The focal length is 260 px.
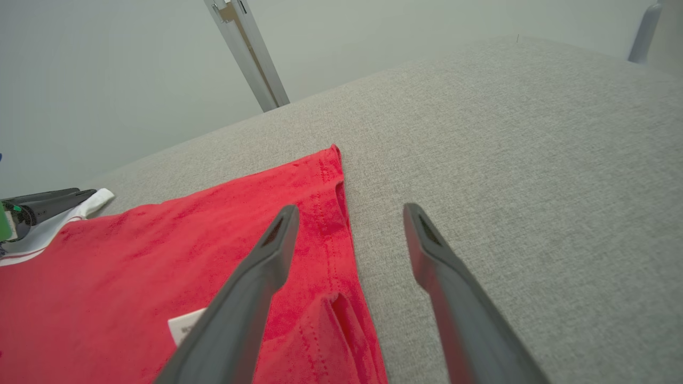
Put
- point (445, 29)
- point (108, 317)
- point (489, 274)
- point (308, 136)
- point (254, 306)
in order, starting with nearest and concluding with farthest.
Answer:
point (254, 306) → point (489, 274) → point (108, 317) → point (308, 136) → point (445, 29)

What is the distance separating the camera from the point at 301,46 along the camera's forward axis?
61.6cm

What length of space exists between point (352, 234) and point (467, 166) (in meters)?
0.097

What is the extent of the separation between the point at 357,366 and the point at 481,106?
0.759 ft

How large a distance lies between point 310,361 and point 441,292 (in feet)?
0.273

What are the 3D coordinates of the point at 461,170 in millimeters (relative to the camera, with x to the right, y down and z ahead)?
(87, -15, 188)

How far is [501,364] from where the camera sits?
0.053 metres

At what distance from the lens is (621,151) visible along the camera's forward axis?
165 millimetres

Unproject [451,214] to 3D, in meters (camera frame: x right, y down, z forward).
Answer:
(0.070, 0.014, 0.166)

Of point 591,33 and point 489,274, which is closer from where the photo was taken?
point 489,274

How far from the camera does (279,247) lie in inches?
3.38

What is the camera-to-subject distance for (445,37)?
0.655 metres

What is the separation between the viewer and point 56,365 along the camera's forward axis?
0.514ft

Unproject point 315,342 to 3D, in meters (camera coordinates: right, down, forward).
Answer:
(-0.012, 0.073, 0.126)

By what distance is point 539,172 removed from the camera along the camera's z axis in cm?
17.0

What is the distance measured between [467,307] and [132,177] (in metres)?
0.420

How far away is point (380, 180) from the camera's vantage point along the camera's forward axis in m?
0.202

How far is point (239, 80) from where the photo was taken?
0.639 m

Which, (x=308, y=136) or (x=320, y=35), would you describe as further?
(x=320, y=35)

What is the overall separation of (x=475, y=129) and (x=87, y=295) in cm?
33.3

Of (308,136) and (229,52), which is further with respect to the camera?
(229,52)

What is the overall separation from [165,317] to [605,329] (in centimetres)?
23.2

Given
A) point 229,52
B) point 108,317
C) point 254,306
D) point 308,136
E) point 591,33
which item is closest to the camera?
point 254,306
